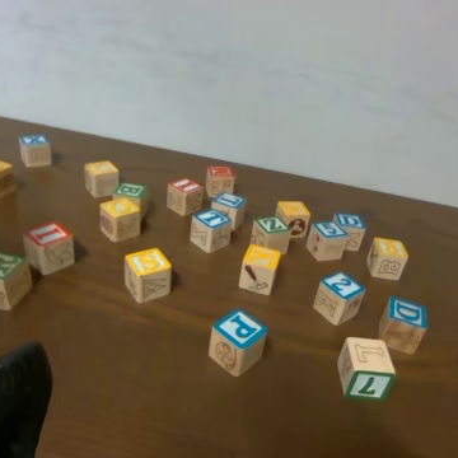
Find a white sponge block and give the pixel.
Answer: White sponge block not visible.
